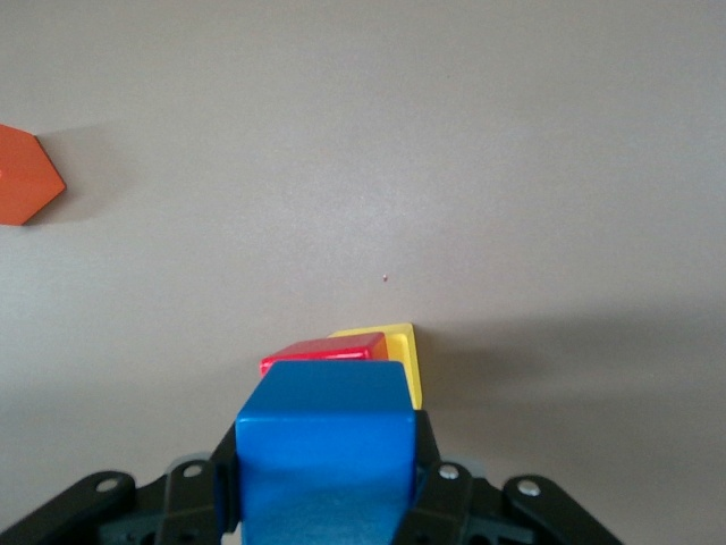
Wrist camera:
[request] Does the camera see the blue block at (323, 449) at a greater distance than the spot at pixel (17, 176)? Answer yes or no.
[reply] no
[request] What's the length of the vector from the blue block at (323, 449) to the spot at pixel (421, 300)? A rough figure will do. Say it as you would aloud.
[reply] one hundred fifty-eight millimetres
[request] Is the separation between the spot at pixel (196, 97) and the camera under 180 millimetres? Answer yes or no.
[reply] no
[request] If you measured straight from the spot at pixel (425, 262) to the spot at pixel (278, 284) with a ruler, what would you get? A rough figure will do. Say it as you would aloud.
[reply] ninety-eight millimetres
[request] The spot at pixel (421, 300) — depth? A rough figure will do. Say it as you would aloud.
[reply] two hundred seventy-four millimetres
[request] Could you estimate how far the spot at pixel (447, 32) is from the camera? A rough figure will do. Say it as you would aloud.
[reply] two hundred sixty-eight millimetres
[request] If you measured straight from the spot at pixel (170, 185) to the spot at pixel (17, 176) with a ruler, what would you get? A rough figure will do. Say it as you would aloud.
[reply] ninety-six millimetres
